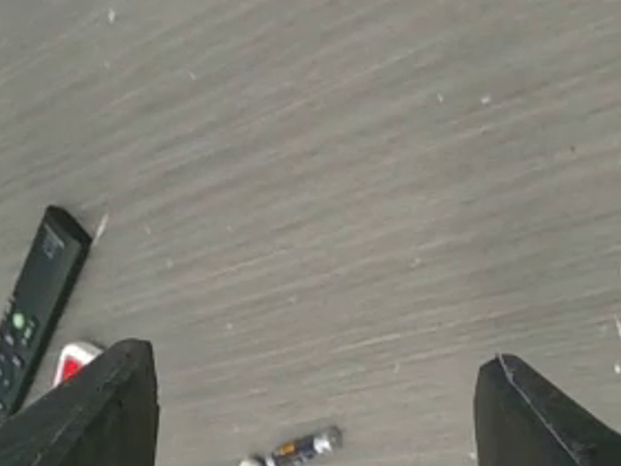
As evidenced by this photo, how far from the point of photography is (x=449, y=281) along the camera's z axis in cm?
41.0

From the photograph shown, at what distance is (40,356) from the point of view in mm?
589

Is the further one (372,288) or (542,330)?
(372,288)

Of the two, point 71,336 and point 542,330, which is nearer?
point 542,330

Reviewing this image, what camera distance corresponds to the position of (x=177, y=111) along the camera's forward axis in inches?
20.29

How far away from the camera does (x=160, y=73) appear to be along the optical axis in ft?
1.717

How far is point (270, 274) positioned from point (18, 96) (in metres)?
0.236

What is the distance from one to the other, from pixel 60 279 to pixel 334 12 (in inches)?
9.17

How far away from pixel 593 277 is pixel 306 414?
0.161 metres

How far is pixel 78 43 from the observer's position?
22.34 inches

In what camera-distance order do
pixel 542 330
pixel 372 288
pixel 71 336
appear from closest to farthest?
1. pixel 542 330
2. pixel 372 288
3. pixel 71 336

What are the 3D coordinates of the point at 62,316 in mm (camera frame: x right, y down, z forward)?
(-149, 51, 580)

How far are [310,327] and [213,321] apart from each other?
0.065m

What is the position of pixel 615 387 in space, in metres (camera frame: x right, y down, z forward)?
(0.118, 0.060, 0.364)

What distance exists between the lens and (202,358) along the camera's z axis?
50.6 cm

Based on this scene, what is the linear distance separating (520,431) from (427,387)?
1.026ft

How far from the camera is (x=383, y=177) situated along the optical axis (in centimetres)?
43.1

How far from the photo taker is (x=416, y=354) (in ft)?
1.383

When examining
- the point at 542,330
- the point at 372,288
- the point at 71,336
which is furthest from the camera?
the point at 71,336

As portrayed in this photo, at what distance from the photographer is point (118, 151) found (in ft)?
1.789

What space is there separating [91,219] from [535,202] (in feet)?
0.922

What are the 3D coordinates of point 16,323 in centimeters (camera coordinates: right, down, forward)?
(-18.0, 5.6, 58.8)
